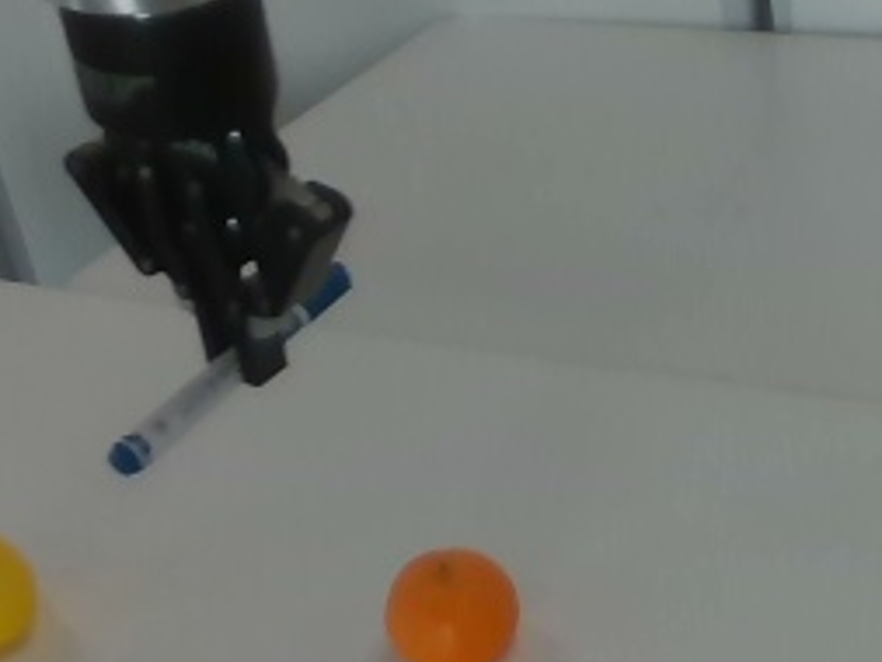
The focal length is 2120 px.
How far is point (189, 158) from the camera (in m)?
0.829
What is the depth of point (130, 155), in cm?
84.7
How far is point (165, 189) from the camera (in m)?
0.843
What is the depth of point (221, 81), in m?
0.791
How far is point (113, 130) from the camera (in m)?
0.801
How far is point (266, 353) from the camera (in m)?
0.883
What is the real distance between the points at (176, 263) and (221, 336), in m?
0.040
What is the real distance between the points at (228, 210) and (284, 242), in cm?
2.9
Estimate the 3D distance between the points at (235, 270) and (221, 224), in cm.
2.2
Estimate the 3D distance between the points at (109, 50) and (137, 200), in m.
0.110
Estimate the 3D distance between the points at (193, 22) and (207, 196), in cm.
7.4
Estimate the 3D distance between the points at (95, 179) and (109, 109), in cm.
7.9
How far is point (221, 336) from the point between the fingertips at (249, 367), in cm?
1.9
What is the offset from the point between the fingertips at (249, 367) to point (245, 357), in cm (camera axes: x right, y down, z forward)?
0.3, -0.3, -2.1
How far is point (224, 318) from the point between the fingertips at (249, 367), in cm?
2.4
